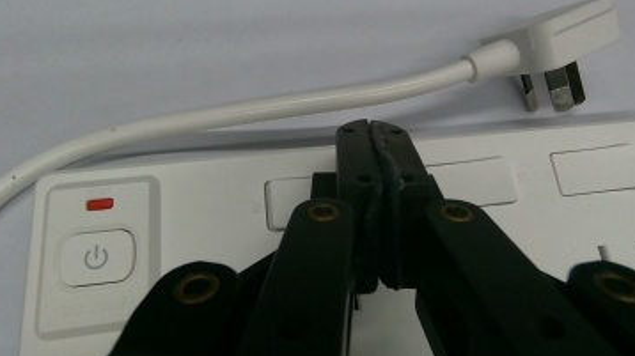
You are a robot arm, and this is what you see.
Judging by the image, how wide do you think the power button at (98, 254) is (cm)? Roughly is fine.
2 cm wide.

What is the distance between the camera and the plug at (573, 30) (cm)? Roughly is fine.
12 cm or so.

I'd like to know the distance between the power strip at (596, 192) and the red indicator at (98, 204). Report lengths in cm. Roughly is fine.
Around 14 cm, point to point.

